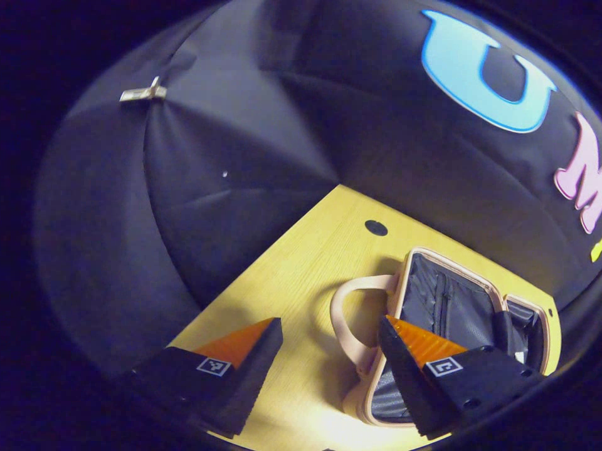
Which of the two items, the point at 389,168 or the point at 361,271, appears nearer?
the point at 361,271

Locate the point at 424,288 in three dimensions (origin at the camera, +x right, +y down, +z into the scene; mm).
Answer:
(167, 100, 225)

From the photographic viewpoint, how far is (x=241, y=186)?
0.463 meters

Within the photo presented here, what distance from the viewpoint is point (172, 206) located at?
14.32 inches

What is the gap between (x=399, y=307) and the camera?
180 millimetres

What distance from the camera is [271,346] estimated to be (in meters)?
0.112

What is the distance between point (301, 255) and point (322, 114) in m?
0.328

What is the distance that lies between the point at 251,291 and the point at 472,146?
464 millimetres

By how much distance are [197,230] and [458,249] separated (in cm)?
66.9

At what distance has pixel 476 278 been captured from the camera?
241 mm

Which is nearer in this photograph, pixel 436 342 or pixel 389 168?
pixel 436 342

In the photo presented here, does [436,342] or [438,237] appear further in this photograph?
[438,237]

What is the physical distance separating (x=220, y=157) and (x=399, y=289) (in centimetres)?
42.2

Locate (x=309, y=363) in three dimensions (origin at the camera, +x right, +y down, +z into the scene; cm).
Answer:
(0.2, 16.5, 16.5)

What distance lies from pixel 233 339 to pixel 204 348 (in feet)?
0.075

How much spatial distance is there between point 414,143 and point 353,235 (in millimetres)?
248

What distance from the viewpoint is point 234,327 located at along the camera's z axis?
0.184 metres

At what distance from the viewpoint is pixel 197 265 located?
1.466 feet

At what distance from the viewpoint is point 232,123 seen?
13.43 inches

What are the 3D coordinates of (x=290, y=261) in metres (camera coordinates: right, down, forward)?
(-0.016, 0.059, 0.286)

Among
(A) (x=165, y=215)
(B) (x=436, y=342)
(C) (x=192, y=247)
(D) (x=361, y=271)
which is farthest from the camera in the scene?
(C) (x=192, y=247)

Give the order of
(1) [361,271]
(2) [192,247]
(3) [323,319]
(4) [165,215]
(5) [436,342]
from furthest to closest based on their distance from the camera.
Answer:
(2) [192,247]
(4) [165,215]
(1) [361,271]
(3) [323,319]
(5) [436,342]

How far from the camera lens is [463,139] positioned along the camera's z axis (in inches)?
9.82
